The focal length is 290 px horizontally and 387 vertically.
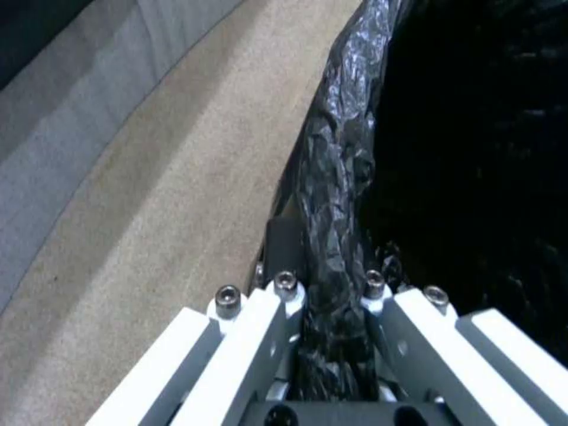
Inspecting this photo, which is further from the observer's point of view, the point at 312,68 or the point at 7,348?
the point at 312,68

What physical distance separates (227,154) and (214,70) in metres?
0.153

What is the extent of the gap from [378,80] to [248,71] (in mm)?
479

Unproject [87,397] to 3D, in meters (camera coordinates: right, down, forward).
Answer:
(-0.244, 0.172, 0.351)

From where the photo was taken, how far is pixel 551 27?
169mm

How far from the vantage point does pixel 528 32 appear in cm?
17.4

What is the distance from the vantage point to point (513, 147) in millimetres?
202

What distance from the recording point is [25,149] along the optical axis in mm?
355

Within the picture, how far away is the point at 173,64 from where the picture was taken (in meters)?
0.546

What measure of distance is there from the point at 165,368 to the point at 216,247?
36.9 centimetres

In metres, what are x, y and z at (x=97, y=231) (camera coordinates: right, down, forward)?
(-0.281, 0.022, 0.428)

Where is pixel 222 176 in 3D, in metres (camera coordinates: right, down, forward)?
(-0.102, -0.044, 0.474)

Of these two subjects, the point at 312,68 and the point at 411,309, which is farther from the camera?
the point at 312,68

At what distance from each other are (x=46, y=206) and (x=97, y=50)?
18.1 centimetres

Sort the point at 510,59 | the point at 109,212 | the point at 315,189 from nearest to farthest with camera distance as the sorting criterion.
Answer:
the point at 315,189, the point at 510,59, the point at 109,212

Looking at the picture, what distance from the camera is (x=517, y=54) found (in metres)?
0.182

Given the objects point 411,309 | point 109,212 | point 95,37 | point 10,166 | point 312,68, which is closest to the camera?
point 411,309

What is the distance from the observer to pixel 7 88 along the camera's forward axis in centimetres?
31.6

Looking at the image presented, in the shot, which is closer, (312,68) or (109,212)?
(109,212)

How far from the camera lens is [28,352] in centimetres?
36.5

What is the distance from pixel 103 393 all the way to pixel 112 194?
218 mm

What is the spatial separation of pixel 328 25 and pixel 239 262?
0.440 m

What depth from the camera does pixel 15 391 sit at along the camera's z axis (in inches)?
13.73
